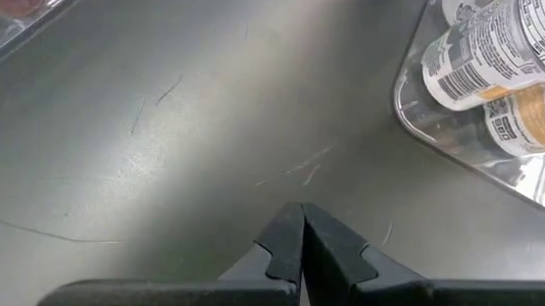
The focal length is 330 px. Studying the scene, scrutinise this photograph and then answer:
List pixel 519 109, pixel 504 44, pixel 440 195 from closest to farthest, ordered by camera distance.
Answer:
1. pixel 504 44
2. pixel 519 109
3. pixel 440 195

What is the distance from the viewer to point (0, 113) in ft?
0.61

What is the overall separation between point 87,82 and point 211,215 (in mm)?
111

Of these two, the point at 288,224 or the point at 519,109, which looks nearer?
the point at 288,224

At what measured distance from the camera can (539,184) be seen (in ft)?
0.84

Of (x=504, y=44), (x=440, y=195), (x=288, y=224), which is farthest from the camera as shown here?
(x=440, y=195)

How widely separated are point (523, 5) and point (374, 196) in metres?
0.13

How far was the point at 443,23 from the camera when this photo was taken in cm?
26.2

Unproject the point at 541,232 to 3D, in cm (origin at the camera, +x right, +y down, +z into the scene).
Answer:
(20.4, 6.0, 24.9)

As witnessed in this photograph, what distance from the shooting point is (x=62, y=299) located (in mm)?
34

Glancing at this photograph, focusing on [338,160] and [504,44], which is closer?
[504,44]

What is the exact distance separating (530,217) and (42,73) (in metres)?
0.35

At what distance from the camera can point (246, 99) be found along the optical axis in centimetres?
21.8

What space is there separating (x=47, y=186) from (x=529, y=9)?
26.8cm

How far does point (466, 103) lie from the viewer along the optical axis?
0.729ft

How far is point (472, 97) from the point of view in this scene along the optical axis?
214mm

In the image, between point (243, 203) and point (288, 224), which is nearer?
point (288, 224)

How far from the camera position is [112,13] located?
0.688ft

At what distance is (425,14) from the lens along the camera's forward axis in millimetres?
259

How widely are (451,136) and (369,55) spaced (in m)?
0.09

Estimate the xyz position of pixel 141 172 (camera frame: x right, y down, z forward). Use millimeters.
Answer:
(-79, 12, 197)

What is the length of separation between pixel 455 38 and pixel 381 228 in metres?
0.13

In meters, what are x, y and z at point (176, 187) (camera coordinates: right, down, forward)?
(-0.059, 0.021, 0.200)
